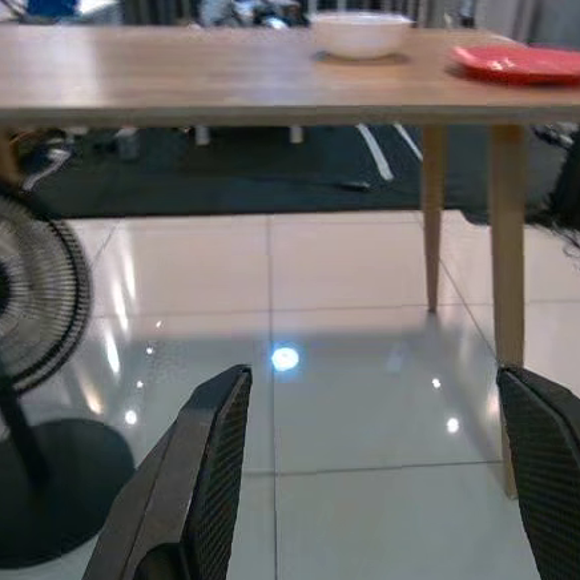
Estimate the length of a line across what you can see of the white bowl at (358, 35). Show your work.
Physical size: about 13.0 cm
Opposite edges: (314, 35), (406, 35)
Apparent size = 406 - 314 = 92 px
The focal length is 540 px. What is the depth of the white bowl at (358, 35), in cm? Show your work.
Depth = focal length * physical size / apparent size = 540 * 13.0 / 92 = 76.3 cm
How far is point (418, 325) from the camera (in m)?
1.359
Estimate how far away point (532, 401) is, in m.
0.093
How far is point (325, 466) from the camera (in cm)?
98.7
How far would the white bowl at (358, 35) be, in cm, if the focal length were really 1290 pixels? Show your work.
Depth = focal length * physical size / apparent size = 1290 * 13.0 / 92 = 182.3 cm
